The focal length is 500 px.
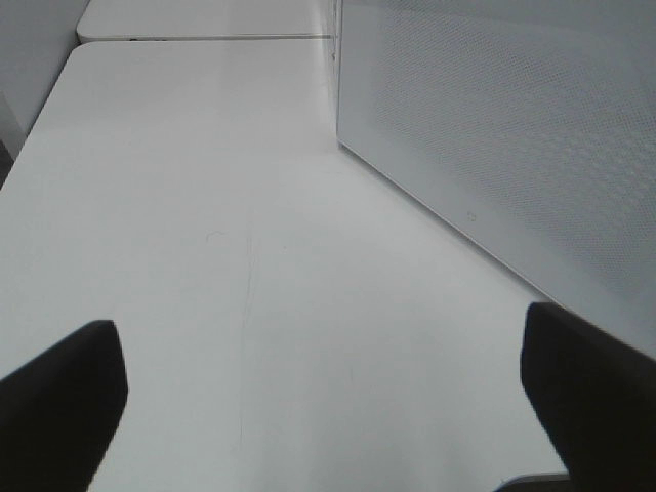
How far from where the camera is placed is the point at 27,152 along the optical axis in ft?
1.785

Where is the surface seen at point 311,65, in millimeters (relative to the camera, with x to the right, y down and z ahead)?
(-19, -203, 648)

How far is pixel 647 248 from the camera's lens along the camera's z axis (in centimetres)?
31.8

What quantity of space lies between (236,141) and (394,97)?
19.8 cm

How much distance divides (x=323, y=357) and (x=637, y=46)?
0.283m

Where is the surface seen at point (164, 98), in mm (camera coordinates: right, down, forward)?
(-192, -148, 605)

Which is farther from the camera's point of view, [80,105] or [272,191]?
[80,105]

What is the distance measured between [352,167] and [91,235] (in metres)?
0.259

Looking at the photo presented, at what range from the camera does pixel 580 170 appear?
0.329 m

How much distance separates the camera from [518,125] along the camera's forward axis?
0.350m

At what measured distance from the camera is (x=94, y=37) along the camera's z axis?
69.4 centimetres

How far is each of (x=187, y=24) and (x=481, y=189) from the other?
0.513m

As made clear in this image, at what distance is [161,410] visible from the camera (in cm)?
36.3

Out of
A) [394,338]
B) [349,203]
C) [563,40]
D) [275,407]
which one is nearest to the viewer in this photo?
[563,40]

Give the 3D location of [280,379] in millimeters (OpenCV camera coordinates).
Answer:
(-34, 116, 377)

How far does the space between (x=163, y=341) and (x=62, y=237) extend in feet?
0.513

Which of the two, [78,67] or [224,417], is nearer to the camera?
[224,417]

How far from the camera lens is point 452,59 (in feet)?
1.203

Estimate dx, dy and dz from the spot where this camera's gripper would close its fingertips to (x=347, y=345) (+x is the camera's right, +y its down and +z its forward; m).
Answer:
(0.017, 0.064, 0.274)

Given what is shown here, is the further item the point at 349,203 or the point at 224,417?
the point at 349,203

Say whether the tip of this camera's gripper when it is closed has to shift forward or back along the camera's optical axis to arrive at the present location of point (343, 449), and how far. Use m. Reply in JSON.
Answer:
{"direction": "forward", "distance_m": 0.224}

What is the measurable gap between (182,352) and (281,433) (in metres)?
0.100

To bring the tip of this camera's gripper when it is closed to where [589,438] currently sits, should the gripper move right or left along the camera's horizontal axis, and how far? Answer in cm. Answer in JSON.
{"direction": "right", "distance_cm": 5.0}

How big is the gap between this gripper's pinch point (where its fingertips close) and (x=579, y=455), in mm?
56

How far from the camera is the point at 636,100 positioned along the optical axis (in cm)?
28.1

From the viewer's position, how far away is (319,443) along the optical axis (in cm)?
34.7

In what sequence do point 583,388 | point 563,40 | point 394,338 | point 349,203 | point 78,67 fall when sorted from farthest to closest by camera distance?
point 78,67
point 349,203
point 394,338
point 563,40
point 583,388
